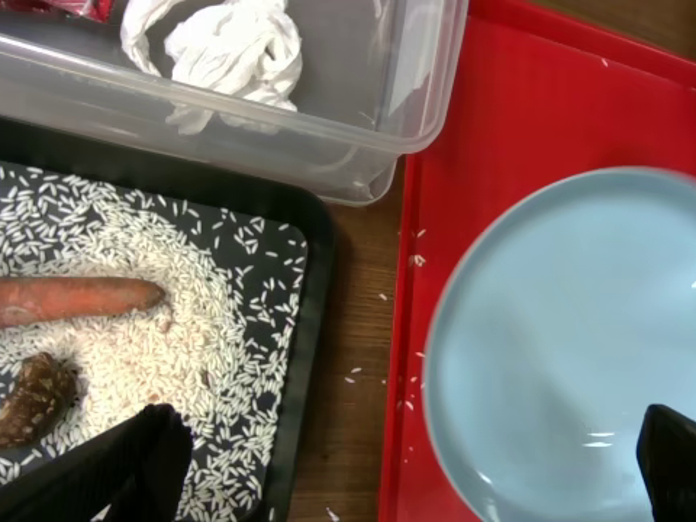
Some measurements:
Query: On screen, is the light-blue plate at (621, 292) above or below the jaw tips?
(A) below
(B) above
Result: (B) above
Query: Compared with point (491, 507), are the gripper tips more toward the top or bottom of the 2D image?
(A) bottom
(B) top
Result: (B) top
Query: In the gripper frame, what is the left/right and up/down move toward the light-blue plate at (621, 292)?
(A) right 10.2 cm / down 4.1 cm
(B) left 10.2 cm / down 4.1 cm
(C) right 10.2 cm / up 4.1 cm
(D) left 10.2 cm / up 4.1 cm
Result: (A) right 10.2 cm / down 4.1 cm
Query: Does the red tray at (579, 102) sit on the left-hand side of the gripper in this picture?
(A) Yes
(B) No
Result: (B) No
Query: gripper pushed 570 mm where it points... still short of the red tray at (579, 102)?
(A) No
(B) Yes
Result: (A) No
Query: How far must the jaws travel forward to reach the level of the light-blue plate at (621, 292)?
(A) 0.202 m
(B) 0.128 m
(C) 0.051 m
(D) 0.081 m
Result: (B) 0.128 m
